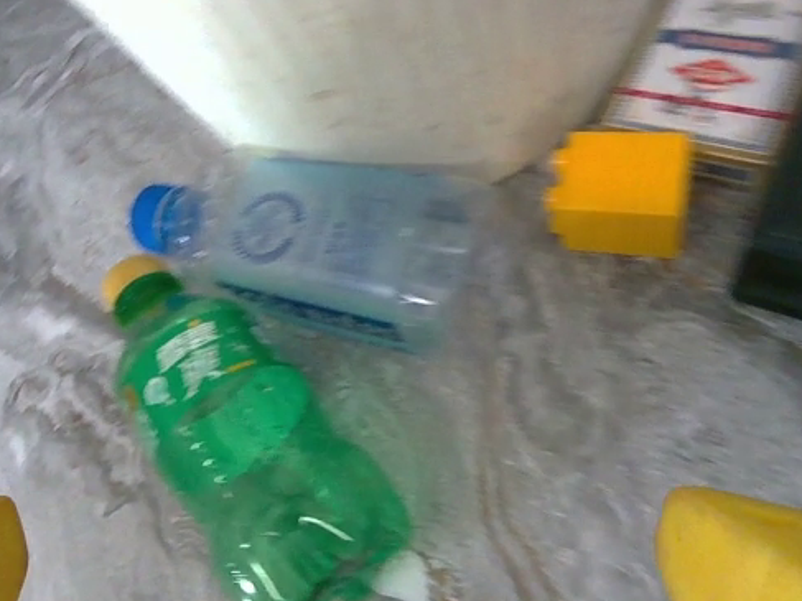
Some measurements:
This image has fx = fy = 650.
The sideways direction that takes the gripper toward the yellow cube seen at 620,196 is right.
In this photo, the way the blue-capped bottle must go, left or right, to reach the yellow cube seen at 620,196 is right.
